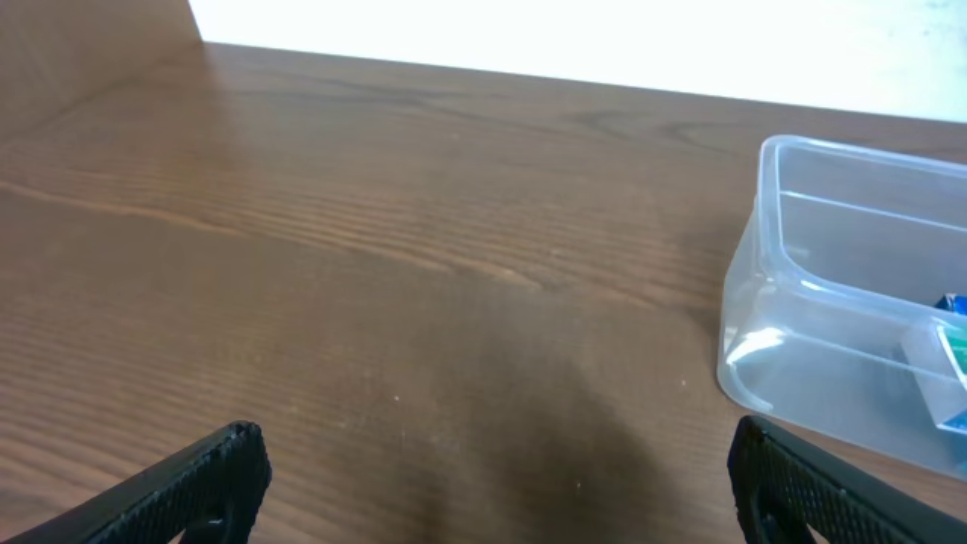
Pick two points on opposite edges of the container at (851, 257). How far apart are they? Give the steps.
Physical size ~ 15.7 cm
Edges: (836, 437), (883, 151)
Size in the image = sqrt((883 - 836)**2 + (437 - 151)**2) = 290 px
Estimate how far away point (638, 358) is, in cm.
28.7
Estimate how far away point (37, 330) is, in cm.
29.3
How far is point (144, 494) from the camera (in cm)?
6.5
